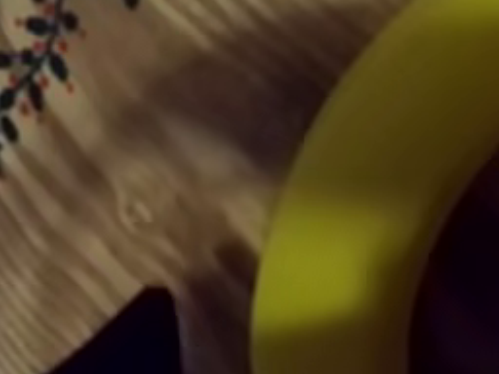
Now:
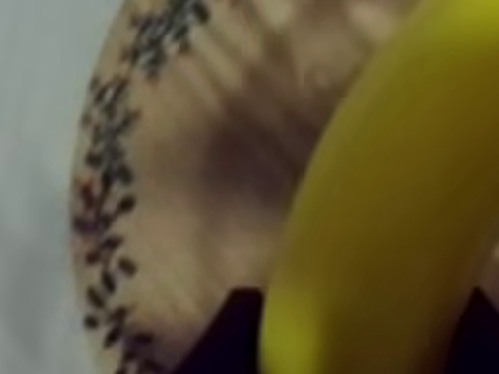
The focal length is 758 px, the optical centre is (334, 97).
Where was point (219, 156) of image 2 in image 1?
[47, 289]
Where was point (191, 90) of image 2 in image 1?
[11, 216]
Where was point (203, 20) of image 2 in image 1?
[13, 139]
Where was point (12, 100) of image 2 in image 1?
out of view
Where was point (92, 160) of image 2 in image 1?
out of view
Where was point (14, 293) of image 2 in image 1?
out of view
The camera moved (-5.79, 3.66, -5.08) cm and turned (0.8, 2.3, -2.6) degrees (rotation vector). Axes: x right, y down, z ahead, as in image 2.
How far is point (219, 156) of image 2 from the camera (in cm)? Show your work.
Same point in image 1: (47, 289)
Lens distortion: too large to triangulate
Depth by eye ≈ 25.8 cm
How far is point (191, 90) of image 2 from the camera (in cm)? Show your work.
Same point in image 1: (11, 216)
Lens distortion: too large to triangulate
Depth by eye ≈ 25.6 cm
